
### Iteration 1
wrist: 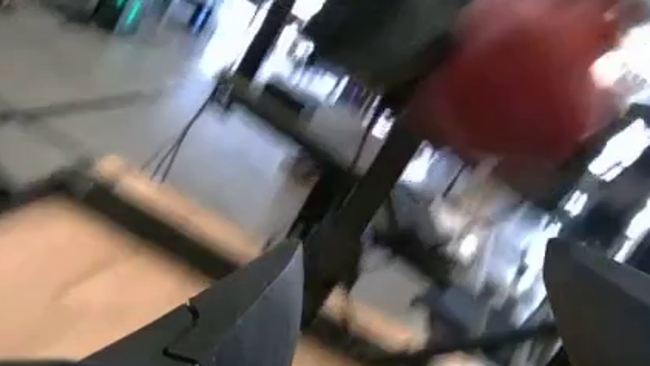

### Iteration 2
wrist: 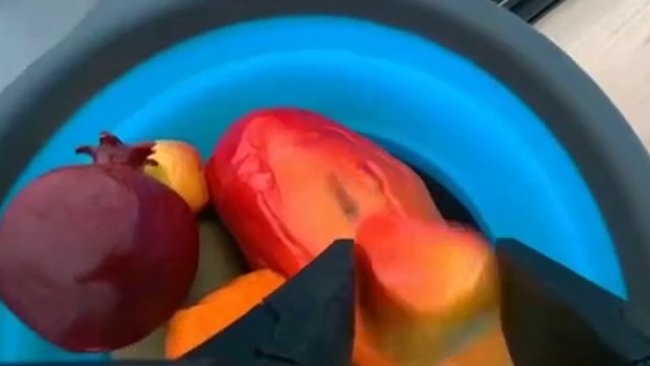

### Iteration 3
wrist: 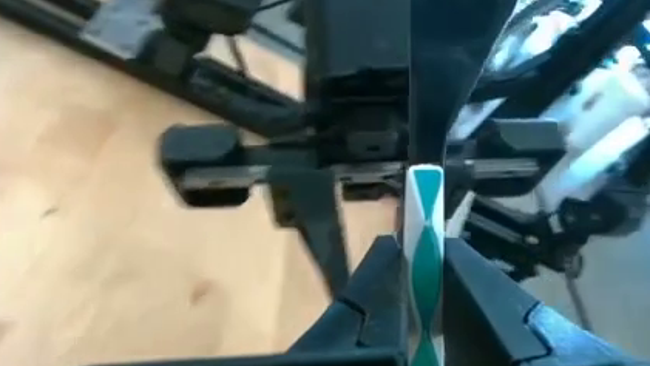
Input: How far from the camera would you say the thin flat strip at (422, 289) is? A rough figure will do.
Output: Maybe 8 cm.
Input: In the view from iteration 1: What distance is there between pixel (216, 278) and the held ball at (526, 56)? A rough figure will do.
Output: I'd say 65 cm.
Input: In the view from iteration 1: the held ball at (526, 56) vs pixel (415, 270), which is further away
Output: Pixel (415, 270), it's more distant.
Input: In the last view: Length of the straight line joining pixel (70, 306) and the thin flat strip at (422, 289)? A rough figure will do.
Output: 36 cm
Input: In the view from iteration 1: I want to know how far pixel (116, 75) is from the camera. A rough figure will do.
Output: Somewhere near 397 cm.
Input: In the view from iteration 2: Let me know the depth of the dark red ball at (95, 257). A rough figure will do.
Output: It's about 12 cm away.
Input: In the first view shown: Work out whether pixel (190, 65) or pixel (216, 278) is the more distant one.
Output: It's pixel (190, 65).
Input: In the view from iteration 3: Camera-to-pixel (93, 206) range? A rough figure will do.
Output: I'd estimate 43 cm.
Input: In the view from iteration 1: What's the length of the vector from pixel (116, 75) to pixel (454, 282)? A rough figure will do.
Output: My estimate is 362 cm.
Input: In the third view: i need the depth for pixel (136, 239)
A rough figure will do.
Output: The camera is 43 cm from pixel (136, 239).
